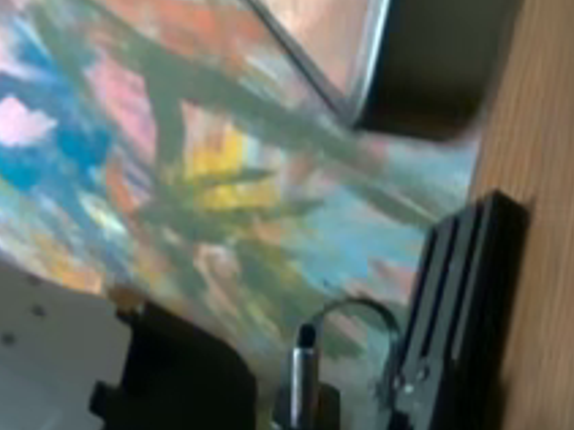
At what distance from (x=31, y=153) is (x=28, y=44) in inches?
9.73

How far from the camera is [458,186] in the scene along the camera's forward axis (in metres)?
1.063

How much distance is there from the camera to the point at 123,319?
13.11 inches

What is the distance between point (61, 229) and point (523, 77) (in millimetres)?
1054

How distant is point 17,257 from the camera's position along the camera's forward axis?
1590 mm

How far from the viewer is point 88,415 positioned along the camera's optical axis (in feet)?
1.000

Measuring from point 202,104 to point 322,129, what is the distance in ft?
0.498

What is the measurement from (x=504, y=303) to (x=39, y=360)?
0.771 ft

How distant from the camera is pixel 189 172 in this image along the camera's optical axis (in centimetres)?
122.0

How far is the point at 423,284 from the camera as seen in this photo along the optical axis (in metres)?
0.485

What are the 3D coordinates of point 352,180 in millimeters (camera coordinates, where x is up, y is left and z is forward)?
(42, -81, 1118)

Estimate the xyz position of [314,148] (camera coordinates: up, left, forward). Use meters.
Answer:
(0.081, -0.033, 1.090)

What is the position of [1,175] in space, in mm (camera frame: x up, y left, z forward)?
(62, 450, 1381)

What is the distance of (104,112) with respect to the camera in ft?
3.820

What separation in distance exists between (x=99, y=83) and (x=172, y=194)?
0.741 feet

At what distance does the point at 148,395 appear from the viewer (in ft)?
1.052

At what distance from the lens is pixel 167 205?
4.279 feet
